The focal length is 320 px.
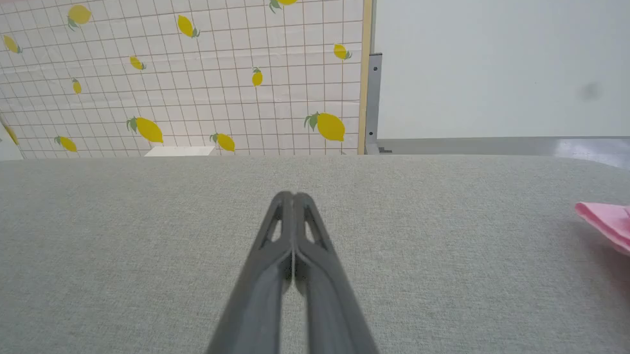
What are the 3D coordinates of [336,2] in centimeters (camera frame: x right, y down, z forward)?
(5.4, -43.3, 78.8)

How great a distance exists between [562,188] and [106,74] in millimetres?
1111

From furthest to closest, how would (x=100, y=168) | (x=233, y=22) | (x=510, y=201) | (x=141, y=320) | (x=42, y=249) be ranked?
(x=233, y=22)
(x=100, y=168)
(x=510, y=201)
(x=42, y=249)
(x=141, y=320)

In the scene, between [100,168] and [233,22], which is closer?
[100,168]

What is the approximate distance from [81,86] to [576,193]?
3.993ft

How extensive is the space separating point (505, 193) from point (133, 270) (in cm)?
37.8

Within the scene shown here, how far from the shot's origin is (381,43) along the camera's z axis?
37.11 inches

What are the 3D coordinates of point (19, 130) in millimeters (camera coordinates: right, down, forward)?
(-1085, -170, 1038)

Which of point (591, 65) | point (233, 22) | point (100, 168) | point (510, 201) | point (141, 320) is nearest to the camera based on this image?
point (141, 320)

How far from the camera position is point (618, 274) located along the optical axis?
10.08 inches

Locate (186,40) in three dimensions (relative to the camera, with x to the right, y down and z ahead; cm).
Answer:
(-35.9, -38.4, 84.8)

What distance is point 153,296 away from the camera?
0.783 feet

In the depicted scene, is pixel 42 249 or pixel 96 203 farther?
pixel 96 203

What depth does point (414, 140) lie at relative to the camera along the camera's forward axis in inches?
43.58

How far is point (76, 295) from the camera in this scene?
239 mm

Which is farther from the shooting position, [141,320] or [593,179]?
[593,179]

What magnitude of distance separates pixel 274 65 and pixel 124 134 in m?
0.582

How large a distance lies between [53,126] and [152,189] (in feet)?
3.242

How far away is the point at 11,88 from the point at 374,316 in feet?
4.447

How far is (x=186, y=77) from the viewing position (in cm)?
90.3

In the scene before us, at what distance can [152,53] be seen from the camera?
2.857 feet

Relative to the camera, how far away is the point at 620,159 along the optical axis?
3.577 feet

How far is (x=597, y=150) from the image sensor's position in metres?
1.094
